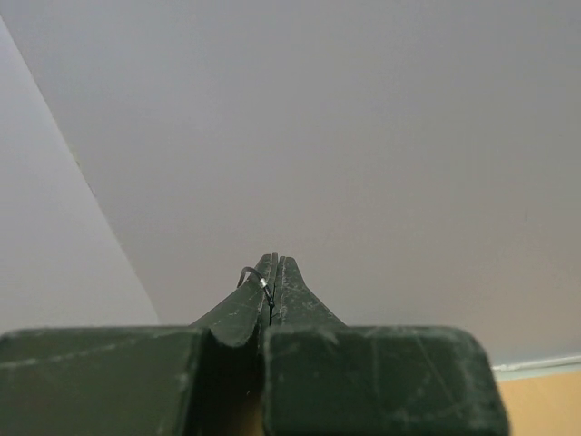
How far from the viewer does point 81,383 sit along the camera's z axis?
31 millimetres

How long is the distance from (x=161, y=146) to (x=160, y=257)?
0.190 metres

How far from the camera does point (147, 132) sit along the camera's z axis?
1.647 feet

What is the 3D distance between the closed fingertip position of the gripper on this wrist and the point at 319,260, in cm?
45.2

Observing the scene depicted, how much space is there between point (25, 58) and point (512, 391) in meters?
0.937

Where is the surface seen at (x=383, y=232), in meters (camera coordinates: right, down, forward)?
(0.146, 0.016, 0.572)

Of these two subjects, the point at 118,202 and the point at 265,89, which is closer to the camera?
the point at 265,89

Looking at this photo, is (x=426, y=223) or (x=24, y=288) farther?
(x=426, y=223)

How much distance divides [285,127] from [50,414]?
1.609 feet

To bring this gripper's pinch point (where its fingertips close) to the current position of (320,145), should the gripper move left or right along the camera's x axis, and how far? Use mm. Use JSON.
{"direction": "right", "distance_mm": 45}

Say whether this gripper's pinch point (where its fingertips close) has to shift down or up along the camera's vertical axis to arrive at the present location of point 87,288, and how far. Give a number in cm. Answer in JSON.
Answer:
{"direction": "down", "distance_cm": 7.2}

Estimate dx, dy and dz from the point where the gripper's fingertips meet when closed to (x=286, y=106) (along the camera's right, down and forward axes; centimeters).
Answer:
(-0.3, -17.5, 33.4)

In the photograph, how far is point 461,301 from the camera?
63.5cm

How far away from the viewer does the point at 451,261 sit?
1.956ft

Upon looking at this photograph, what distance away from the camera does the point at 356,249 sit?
58.6 centimetres

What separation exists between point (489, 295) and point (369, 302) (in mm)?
213

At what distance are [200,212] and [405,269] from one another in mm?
353

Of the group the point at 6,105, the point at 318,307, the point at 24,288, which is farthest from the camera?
the point at 6,105

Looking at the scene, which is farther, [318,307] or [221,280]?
[221,280]

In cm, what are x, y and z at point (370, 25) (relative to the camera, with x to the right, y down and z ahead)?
(9.7, -24.5, 43.8)

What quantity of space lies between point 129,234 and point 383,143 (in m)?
0.422

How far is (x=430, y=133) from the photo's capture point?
19.64 inches

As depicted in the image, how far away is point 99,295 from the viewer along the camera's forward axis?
19.63 inches

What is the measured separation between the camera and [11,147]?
1.386 ft

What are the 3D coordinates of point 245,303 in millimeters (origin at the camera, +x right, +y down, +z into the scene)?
(-12, 21, 92)

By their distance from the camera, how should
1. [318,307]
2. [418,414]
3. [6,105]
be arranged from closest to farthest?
[418,414] < [318,307] < [6,105]

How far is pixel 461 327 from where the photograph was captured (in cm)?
66.4
